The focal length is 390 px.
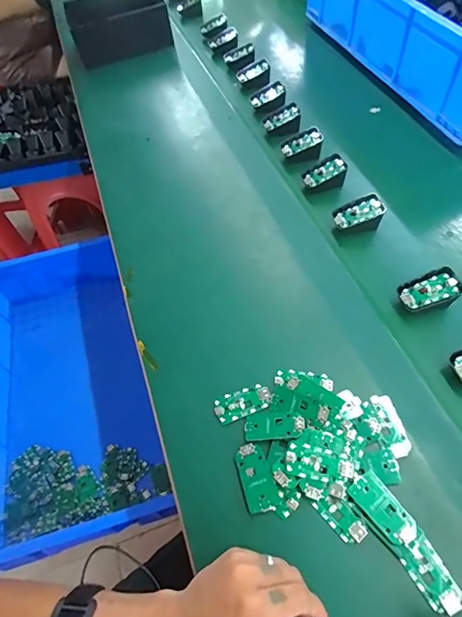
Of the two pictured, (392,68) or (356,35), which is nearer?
(392,68)

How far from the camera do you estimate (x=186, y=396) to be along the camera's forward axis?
0.461 metres

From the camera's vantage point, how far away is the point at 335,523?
0.370 metres

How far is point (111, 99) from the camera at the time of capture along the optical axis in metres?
0.835

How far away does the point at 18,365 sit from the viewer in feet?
3.015

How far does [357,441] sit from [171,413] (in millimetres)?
206

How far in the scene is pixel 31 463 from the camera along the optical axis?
0.801 metres

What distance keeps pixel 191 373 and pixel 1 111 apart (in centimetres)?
116.7

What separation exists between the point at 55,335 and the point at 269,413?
2.434 ft

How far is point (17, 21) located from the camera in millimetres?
1299

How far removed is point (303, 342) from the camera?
52.2 centimetres

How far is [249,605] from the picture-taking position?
0.936ft

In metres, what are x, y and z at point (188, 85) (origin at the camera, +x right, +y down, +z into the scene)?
(-0.095, -0.501, 0.874)

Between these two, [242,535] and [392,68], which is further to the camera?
[392,68]

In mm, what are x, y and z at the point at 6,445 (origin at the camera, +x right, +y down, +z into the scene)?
(-465, 283, 807)

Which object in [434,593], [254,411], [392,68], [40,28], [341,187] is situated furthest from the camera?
[40,28]

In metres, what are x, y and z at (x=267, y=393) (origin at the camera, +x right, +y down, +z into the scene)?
(0.042, 0.097, 0.447)

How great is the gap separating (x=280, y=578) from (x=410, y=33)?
85.4 centimetres

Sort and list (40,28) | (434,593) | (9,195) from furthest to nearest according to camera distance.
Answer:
(9,195) > (40,28) > (434,593)

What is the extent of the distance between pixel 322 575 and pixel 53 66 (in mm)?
1705

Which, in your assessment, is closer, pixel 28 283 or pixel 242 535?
pixel 242 535

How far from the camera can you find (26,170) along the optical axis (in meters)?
1.058

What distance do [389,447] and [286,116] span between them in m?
0.599
